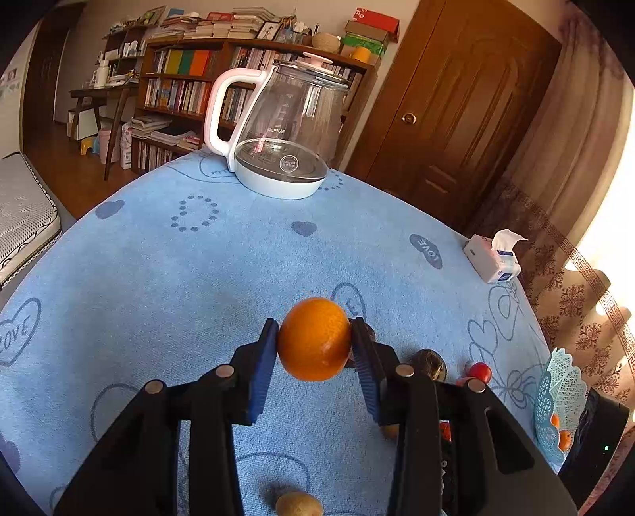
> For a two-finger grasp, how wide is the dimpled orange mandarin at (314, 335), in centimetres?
Around 3.3 cm, I'd say.
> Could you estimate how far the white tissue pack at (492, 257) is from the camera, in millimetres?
Somewhere near 364 mm.
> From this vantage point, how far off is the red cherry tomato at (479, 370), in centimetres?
Roughly 20.0 cm.
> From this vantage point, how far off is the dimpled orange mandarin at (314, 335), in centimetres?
Roughly 10.0 cm from the viewpoint.
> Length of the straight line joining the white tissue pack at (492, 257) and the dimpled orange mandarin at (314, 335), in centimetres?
About 42.4 cm.
